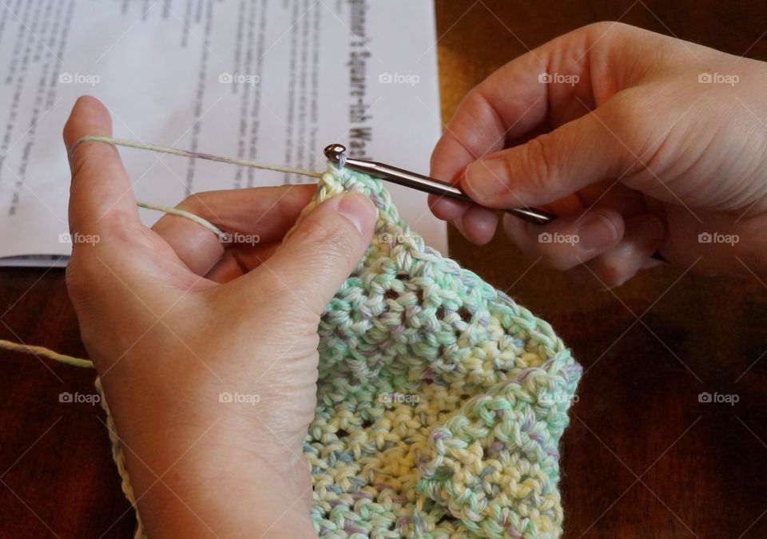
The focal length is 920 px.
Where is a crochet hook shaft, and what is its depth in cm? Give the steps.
Location: (422, 182)
Edge pixels: (324, 152), (551, 220)
Span in the image = √((551 − 324)² + (220 − 152)²) = 237 px
Real span ≈ 8.3 cm
Distance = focal length × real span / span in the image = 920 × 8.3 / 237 = 32.2 cm
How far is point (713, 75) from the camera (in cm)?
31.5
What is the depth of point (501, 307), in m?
0.31
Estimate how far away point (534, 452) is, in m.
0.29
